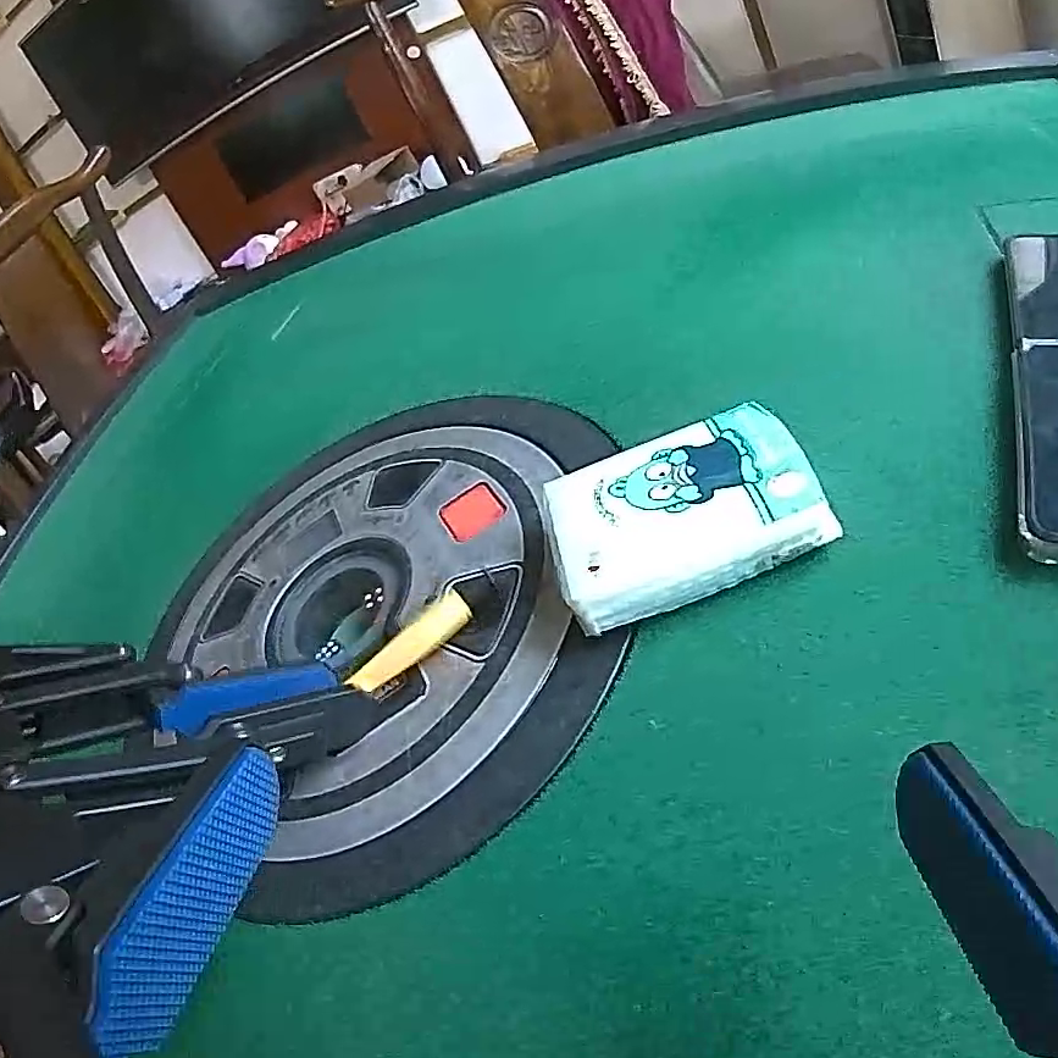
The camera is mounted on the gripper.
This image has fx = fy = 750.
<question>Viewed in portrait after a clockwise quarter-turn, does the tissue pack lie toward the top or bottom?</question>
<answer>bottom</answer>
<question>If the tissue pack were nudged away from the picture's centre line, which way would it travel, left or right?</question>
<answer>right</answer>
